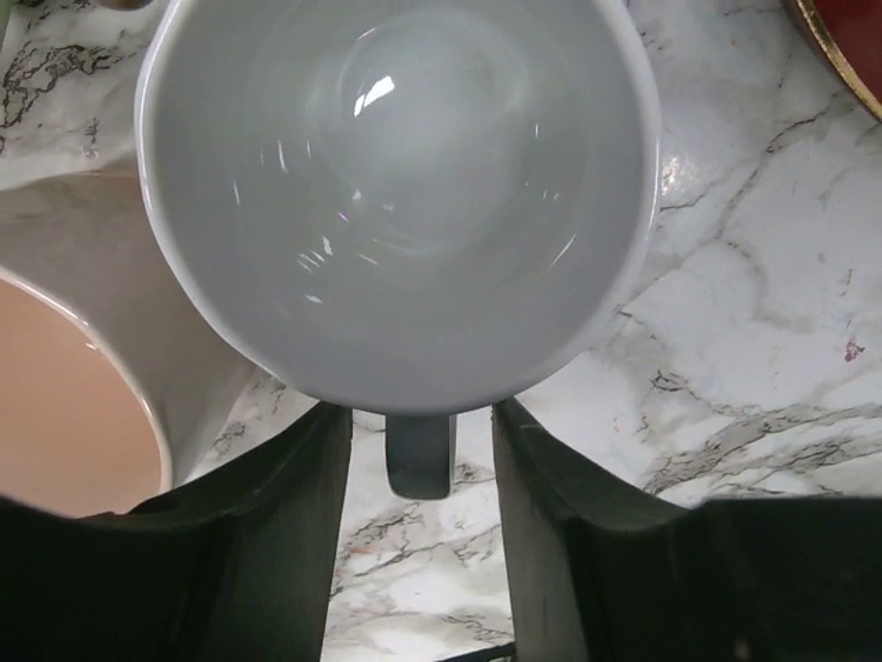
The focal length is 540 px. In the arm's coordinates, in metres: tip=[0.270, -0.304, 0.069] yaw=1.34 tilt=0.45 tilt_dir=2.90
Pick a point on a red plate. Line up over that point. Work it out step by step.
Red plate: at (844, 28)
Going straight down, the gripper lands at: (421, 405)
Error right in the image ~ 0.117 m
Error up in the image ~ 0.095 m
Image right, in the arm's axes = (cos(yaw), sin(yaw)) = (cos(1.34), sin(1.34)) = (0.229, 0.973)
Image up, in the arm's axes = (-sin(yaw), cos(yaw)) = (-0.973, 0.229)
Move = error right * image right + error up * image up = 0.117 * (0.229, 0.973) + 0.095 * (-0.973, 0.229) = (-0.066, 0.136) m
Target = tip + move = (0.270, -0.304) + (-0.066, 0.136) = (0.204, -0.168) m
Length of the move = sqrt((-0.066)**2 + 0.136**2) = 0.151 m
Lined up before moving (within 0.02 m)? 0.151 >= 0.02, so no
